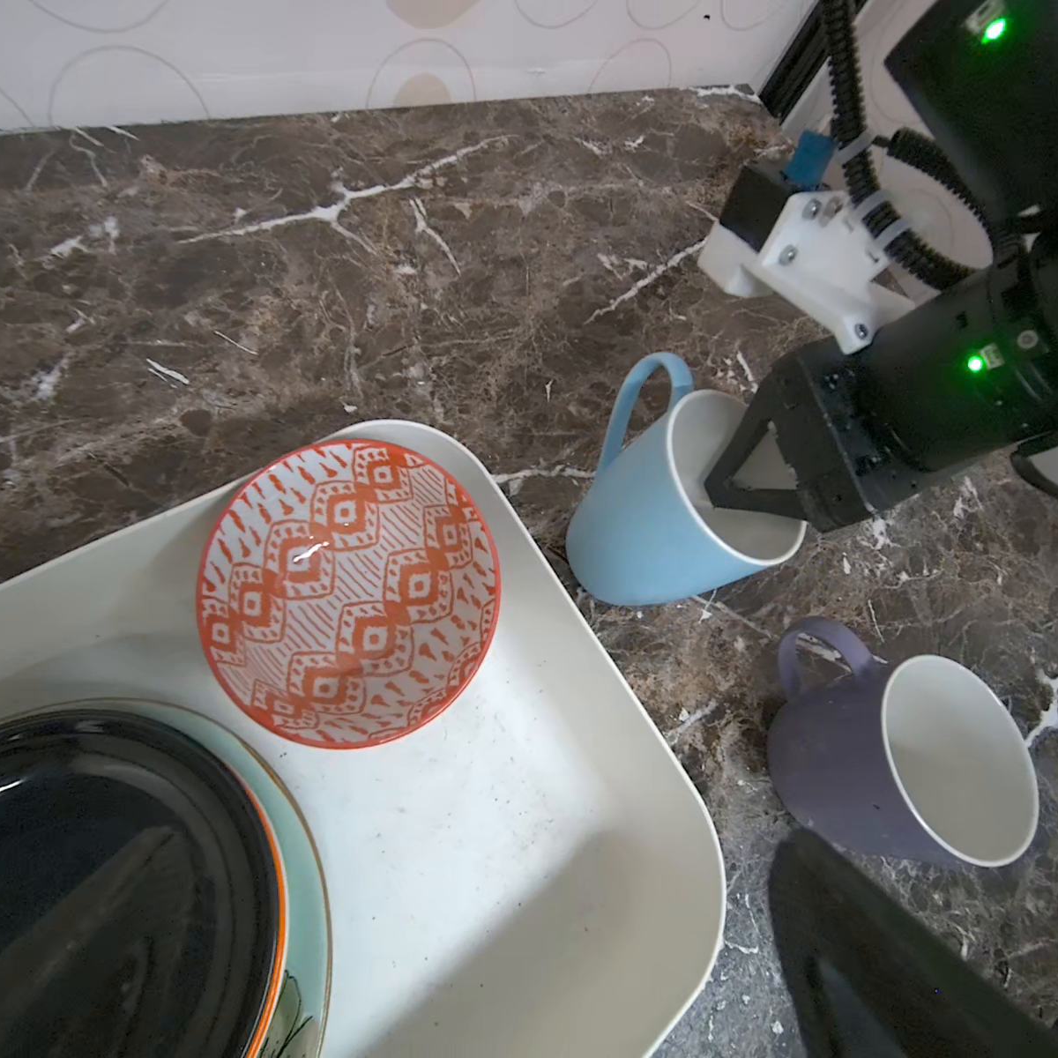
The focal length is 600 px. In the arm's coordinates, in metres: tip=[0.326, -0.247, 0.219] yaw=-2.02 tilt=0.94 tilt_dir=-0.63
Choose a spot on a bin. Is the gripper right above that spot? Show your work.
Bin: pixel (610, 824)
Where the gripper would land: (366, 850)
Error right in the image ≈ 0.125 m
Error up in the image ≈ 0.010 m
Image right, in the arm's axes = (cos(yaw), sin(yaw)) = (cos(-2.02), sin(-2.02)) = (-0.434, -0.901)
Image up, in the arm's axes = (-sin(yaw), cos(yaw)) = (0.901, -0.434)
Move = error right × image right + error up × image up = 0.125 × (-0.434, -0.901) + 0.010 × (0.901, -0.434) = (-0.045, -0.117) m
Target = tip + move = (0.326, -0.247) + (-0.045, -0.117) = (0.281, -0.364) m
Distance to move = √((-0.045)² + (-0.117)²) = 0.125 m
Lined up (within 0.02 m)? 0.125 ≥ 0.02, so no
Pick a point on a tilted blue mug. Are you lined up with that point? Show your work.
Tilted blue mug: pixel (646, 548)
Where the gripper would land: (366, 850)
Error right in the image ≈ 0.119 m
Error up in the image ≈ 0.122 m
Image right, in the arm's axes = (cos(yaw), sin(yaw)) = (cos(-2.02), sin(-2.02)) = (-0.434, -0.901)
Image up, in the arm's axes = (-sin(yaw), cos(yaw)) = (0.901, -0.434)
Move = error right × image right + error up × image up = 0.119 × (-0.434, -0.901) + 0.122 × (0.901, -0.434) = (0.058, -0.160) m
Target = tip + move = (0.326, -0.247) + (0.058, -0.160) = (0.384, -0.407) m
Distance to move = √(0.058² + (-0.160)²) = 0.170 m
Lined up (within 0.02 m)? 0.170 ≥ 0.02, so no
